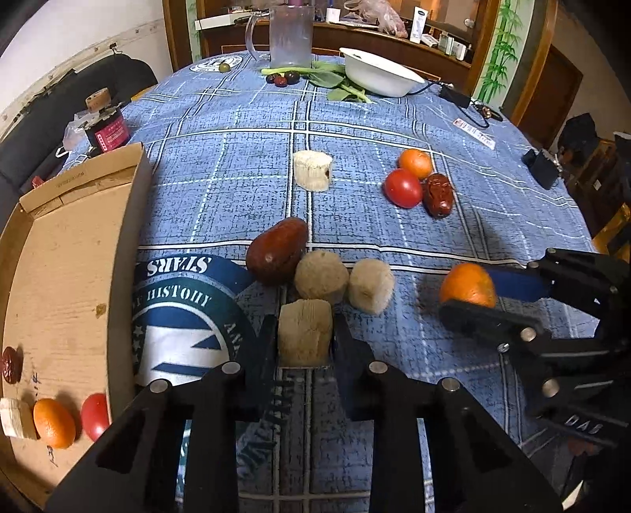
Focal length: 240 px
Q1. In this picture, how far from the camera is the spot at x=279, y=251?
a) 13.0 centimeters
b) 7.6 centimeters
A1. a)

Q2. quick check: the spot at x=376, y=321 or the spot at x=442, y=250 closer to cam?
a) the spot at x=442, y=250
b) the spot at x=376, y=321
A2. b)

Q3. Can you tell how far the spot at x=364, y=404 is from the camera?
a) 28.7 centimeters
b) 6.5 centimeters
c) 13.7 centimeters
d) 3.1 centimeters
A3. b)

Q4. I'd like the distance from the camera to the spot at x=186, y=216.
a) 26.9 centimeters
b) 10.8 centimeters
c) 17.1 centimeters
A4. c)

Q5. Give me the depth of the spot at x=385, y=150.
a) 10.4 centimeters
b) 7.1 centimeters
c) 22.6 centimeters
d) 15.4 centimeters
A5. c)

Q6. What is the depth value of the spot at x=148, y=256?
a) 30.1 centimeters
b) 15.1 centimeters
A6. b)

